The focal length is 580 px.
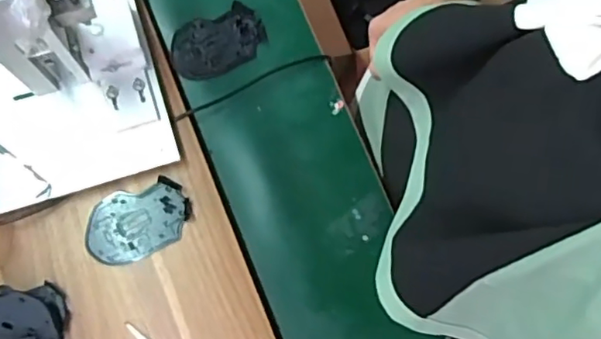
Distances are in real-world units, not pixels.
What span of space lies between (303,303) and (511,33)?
1.193 feet

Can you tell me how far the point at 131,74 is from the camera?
0.62m

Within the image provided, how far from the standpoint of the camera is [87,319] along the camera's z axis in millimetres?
603

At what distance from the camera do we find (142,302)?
0.61 meters

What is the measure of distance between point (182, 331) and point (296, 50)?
0.35 m

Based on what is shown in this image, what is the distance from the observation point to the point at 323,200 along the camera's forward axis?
26.83 inches

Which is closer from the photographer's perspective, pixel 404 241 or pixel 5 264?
pixel 404 241

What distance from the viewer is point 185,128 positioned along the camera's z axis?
64.3 cm

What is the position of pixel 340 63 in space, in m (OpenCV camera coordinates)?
(0.080, -0.218, 1.195)

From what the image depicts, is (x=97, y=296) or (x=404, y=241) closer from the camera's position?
(x=404, y=241)

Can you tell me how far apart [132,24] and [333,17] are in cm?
67.8

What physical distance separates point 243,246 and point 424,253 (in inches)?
9.16

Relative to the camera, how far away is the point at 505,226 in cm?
42.1

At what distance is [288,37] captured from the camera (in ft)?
2.31

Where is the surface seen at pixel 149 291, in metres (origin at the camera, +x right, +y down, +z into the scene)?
(-0.162, 0.131, 0.616)

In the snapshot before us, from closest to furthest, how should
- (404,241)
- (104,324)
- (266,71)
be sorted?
(404,241), (104,324), (266,71)

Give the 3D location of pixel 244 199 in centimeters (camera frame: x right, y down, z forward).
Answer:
(-6.5, 3.4, 65.8)

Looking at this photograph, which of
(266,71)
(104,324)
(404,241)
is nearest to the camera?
(404,241)

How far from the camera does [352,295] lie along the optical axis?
658 millimetres

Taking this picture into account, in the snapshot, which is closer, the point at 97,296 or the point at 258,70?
the point at 97,296

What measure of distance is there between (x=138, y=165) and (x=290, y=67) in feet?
0.71

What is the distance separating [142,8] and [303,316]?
15.51 inches

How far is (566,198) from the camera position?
37.7cm
